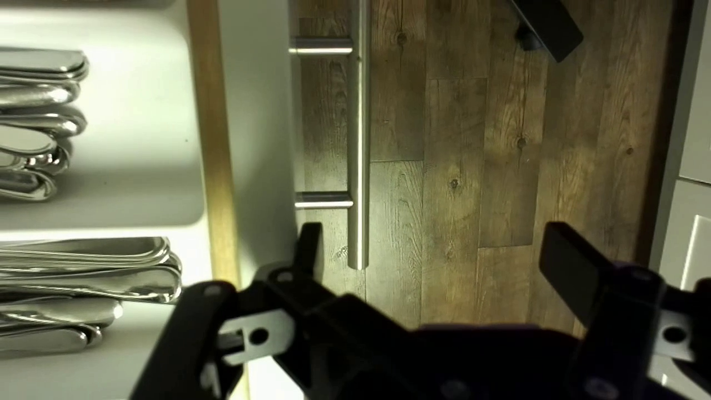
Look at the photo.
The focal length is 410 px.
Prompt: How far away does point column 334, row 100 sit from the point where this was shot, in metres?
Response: Roughly 0.940 meters

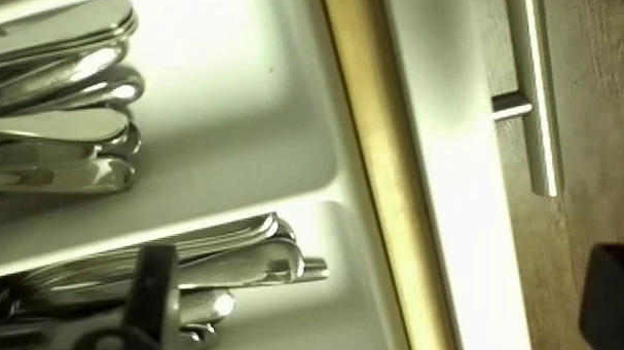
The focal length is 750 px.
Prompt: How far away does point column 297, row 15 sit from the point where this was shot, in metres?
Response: Roughly 0.267 meters

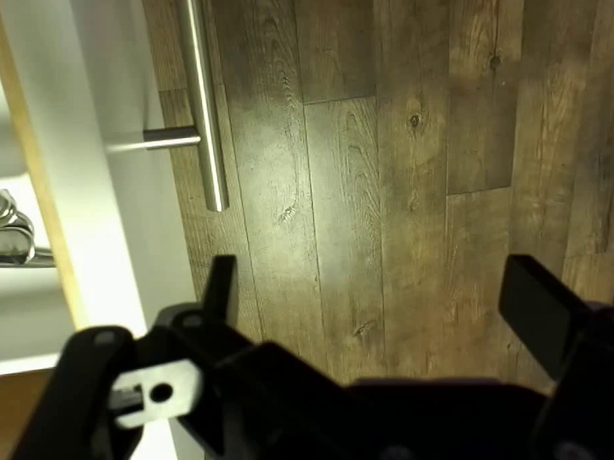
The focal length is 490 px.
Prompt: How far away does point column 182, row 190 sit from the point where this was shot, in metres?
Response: Roughly 1.011 meters

